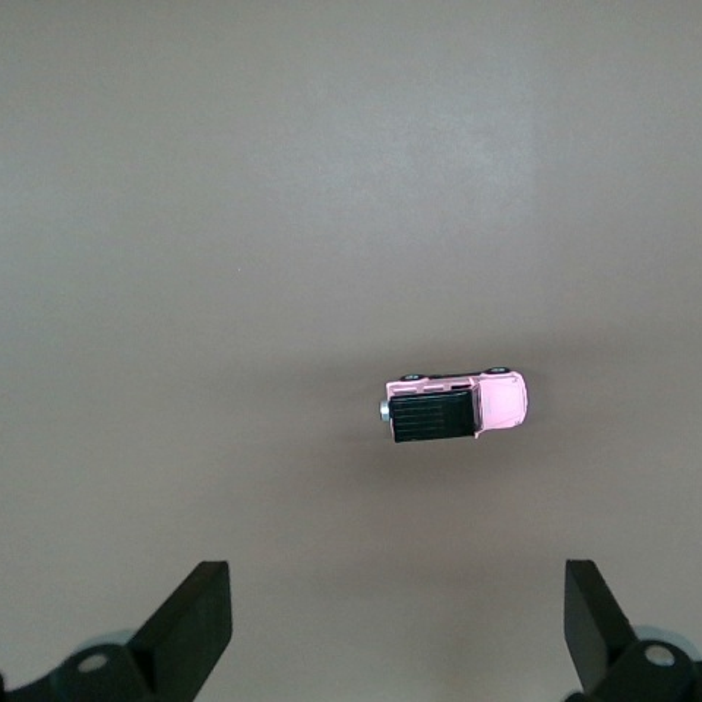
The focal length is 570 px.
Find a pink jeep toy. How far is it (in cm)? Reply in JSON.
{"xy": [424, 408], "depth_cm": 46.0}
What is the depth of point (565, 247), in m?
0.502
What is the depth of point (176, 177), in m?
0.493
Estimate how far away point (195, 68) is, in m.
0.475
